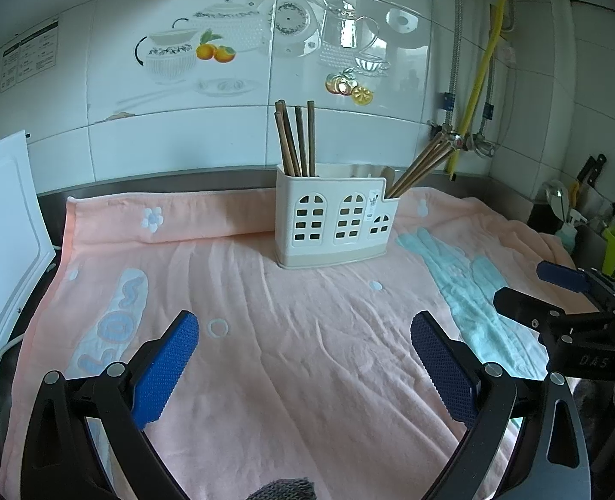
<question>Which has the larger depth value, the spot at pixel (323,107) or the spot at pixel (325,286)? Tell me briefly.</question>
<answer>Farther: the spot at pixel (323,107)</answer>
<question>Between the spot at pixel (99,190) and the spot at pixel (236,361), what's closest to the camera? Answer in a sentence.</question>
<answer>The spot at pixel (236,361) sits closer.</answer>
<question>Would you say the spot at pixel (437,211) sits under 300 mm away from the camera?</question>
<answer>No.</answer>
